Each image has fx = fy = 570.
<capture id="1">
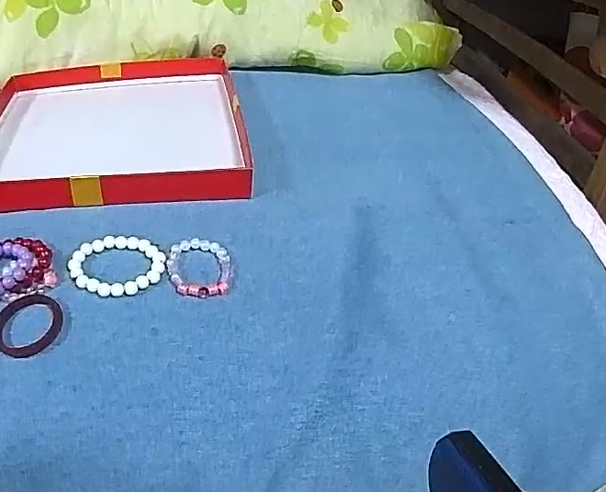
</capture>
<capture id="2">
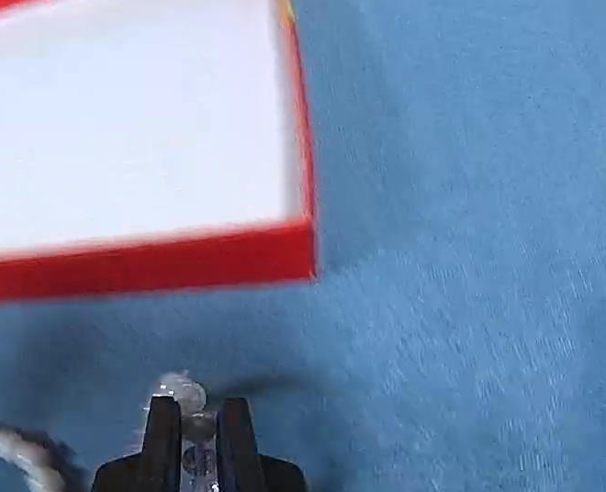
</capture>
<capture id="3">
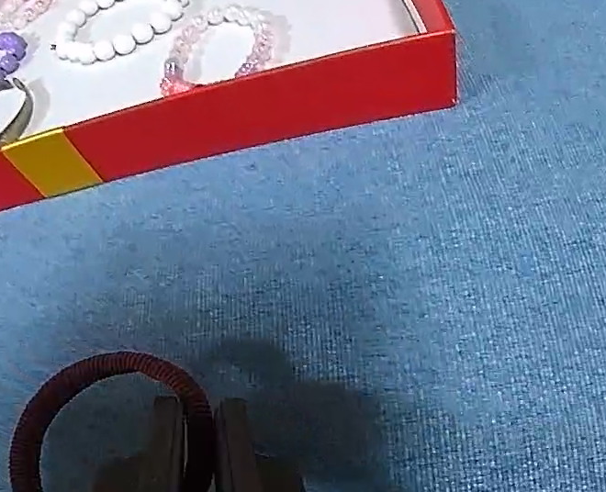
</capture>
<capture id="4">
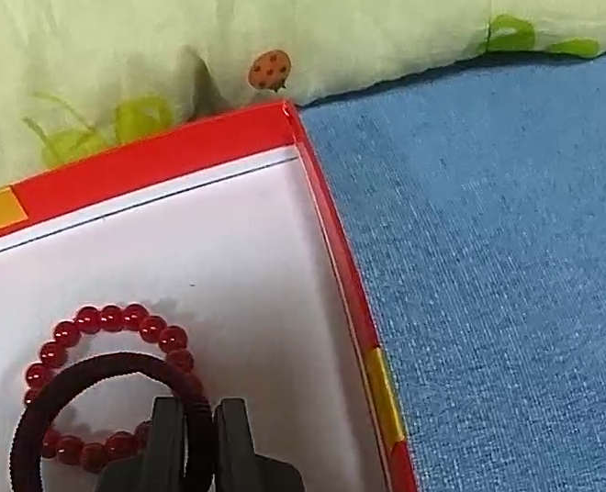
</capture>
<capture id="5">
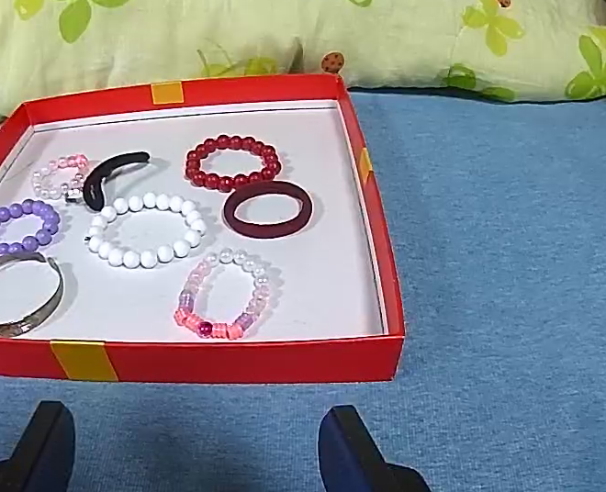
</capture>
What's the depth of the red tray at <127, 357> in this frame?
22.9 centimeters
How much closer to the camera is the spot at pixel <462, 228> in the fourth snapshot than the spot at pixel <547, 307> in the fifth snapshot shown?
8.4 centimeters
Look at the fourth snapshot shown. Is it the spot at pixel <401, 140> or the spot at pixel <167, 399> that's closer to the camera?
the spot at pixel <167, 399>
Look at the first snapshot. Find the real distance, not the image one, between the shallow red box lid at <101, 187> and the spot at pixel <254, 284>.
15.5 centimeters
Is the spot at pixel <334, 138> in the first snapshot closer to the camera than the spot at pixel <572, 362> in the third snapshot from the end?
no
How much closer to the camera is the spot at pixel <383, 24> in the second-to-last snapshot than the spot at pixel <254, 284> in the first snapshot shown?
17.5 centimeters
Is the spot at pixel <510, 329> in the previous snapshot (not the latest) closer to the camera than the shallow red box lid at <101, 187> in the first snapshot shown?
yes
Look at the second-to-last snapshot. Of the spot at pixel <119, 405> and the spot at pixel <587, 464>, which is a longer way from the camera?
the spot at pixel <119, 405>
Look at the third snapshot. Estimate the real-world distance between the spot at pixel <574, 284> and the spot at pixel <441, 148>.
5.9 centimeters
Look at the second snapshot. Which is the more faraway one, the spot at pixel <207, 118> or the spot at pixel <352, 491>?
the spot at pixel <207, 118>
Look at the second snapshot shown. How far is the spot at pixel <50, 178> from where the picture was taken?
22.6 centimeters
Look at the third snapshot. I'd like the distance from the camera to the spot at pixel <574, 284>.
13.7 centimeters
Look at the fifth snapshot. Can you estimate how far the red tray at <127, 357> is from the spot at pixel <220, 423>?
4.9 centimeters
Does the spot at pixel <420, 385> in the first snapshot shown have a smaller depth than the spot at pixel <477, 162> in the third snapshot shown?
no
